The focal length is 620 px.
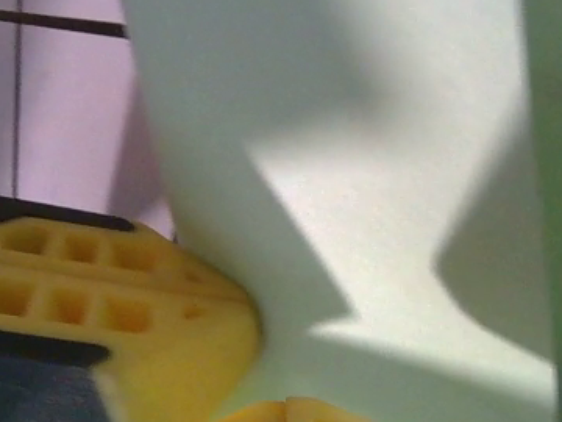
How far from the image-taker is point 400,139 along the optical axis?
0.11 m

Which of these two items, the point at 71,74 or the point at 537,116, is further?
the point at 71,74

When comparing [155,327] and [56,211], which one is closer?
[155,327]

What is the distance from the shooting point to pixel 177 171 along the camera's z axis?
0.477 feet

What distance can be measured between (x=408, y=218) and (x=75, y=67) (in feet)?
0.41

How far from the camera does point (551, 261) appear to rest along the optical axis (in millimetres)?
96

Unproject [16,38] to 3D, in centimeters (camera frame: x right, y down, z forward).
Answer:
(-9.5, -6.2, 21.8)

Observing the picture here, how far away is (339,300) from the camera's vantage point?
0.12 m

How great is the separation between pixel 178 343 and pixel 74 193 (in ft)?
0.32

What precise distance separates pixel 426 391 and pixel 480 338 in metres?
0.02

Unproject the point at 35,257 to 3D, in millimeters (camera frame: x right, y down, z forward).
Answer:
(-52, 10, 130)

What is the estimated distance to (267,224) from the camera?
131 millimetres

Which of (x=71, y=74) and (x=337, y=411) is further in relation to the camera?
(x=71, y=74)

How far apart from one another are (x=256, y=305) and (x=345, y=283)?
0.03 metres

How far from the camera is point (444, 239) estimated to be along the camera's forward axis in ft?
0.35

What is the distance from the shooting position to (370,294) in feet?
0.39

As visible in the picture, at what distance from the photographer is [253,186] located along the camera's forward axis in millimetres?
130

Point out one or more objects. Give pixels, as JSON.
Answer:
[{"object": "creased paper", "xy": [397, 60]}]
